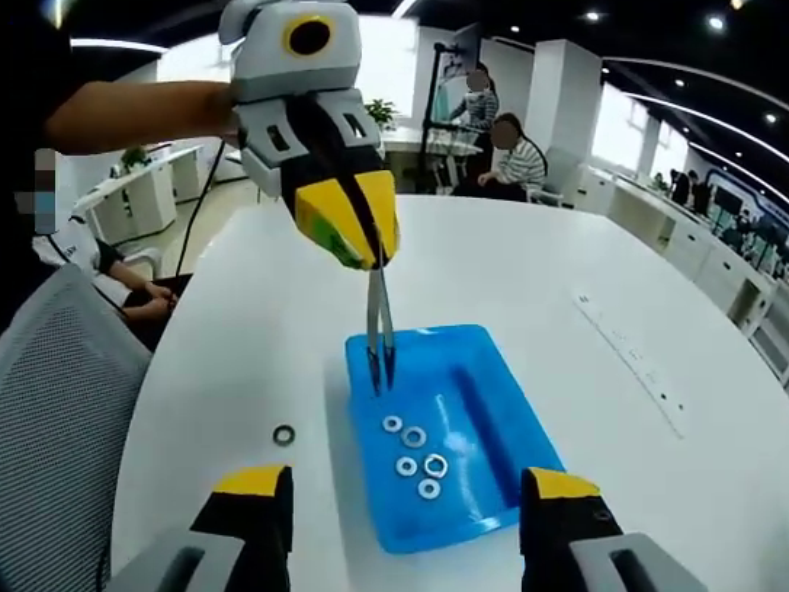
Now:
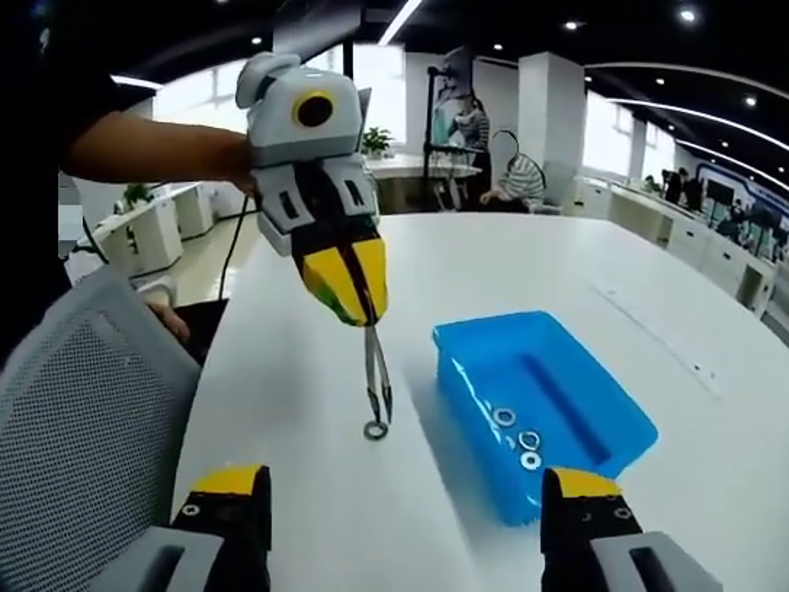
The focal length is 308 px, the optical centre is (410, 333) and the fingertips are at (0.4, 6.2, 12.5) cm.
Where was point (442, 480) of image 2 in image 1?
[336, 502]
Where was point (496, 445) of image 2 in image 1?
[390, 470]
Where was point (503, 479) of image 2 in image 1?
[387, 507]
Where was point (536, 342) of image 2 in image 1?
[469, 356]
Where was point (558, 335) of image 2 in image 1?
[489, 350]
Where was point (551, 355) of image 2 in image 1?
[481, 371]
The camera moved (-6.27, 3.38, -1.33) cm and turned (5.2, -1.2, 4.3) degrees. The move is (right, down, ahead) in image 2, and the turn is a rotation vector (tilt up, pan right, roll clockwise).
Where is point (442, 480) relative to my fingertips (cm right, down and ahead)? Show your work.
In image 1: (336, 502)
Lens distortion: too large to triangulate
Depth ≈ 19.7 cm
Right of the camera ≈ 2.3 cm
Down from the camera ≈ 10.3 cm
From the fingertips = (right, down, depth) - fingertips = (2.3, 10.3, 19.7) - (0.4, 6.2, 12.5) = (1.9, 4.1, 7.2) cm
Between the fingers? no
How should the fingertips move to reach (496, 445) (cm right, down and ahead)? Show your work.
In image 1: (390, 470)
Lens distortion: too large to triangulate
Depth ≈ 16.9 cm
Right of the camera ≈ 5.1 cm
Down from the camera ≈ 6.7 cm
From the fingertips = (right, down, depth) - fingertips = (5.1, 6.7, 16.9) - (0.4, 6.2, 12.5) = (4.7, 0.5, 4.4) cm
Between the fingers? no
